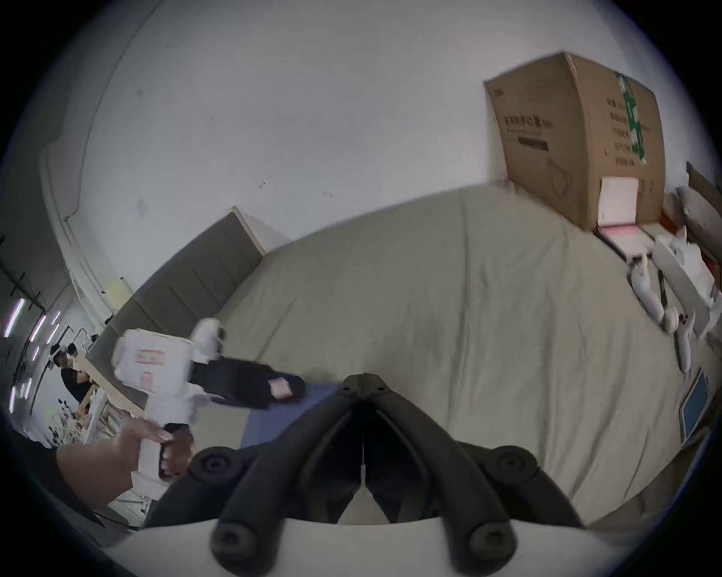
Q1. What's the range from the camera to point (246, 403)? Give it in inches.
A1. 6.9in

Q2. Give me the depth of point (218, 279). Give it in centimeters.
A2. 94.0cm

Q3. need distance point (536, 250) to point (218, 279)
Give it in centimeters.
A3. 127.8cm

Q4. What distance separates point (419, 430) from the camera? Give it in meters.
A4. 0.061m

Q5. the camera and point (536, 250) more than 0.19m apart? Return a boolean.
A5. true

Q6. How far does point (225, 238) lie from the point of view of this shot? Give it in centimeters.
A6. 103.1cm

